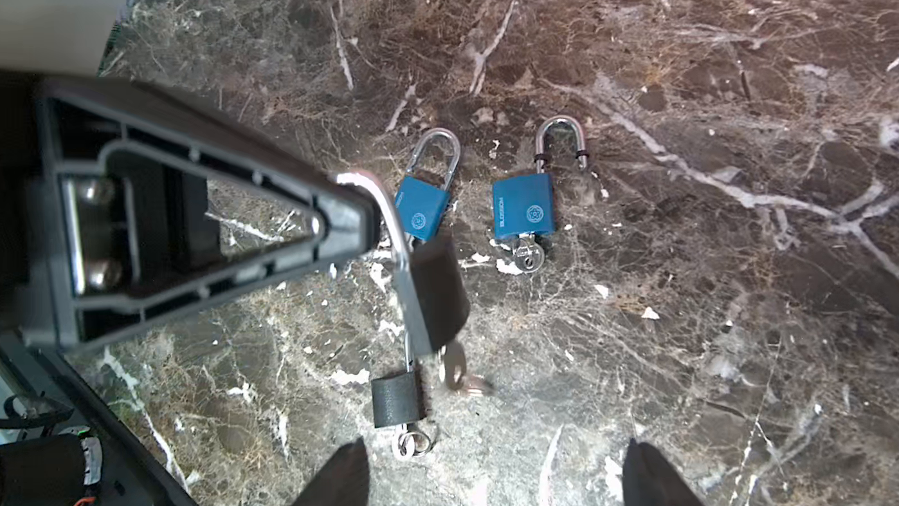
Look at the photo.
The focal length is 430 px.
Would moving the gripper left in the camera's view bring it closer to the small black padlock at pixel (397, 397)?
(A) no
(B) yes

(B) yes

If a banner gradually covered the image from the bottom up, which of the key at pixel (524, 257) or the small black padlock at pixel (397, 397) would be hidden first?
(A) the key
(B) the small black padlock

(B) the small black padlock

